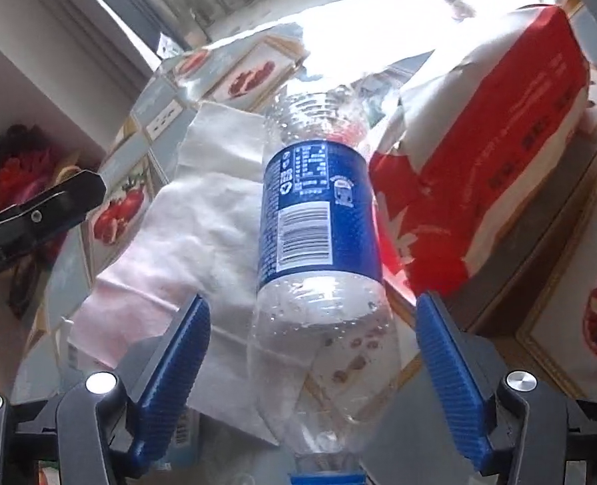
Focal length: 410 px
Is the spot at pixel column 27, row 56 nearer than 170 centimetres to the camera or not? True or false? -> True
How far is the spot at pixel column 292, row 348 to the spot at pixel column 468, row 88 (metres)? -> Approximately 0.115 metres
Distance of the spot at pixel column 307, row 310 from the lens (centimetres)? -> Approximately 15.9 centimetres
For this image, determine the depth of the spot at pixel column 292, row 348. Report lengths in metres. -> Approximately 0.153 metres
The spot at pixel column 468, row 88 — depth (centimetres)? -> Approximately 12.7 centimetres
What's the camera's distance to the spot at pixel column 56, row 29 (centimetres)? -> Approximately 100.2 centimetres
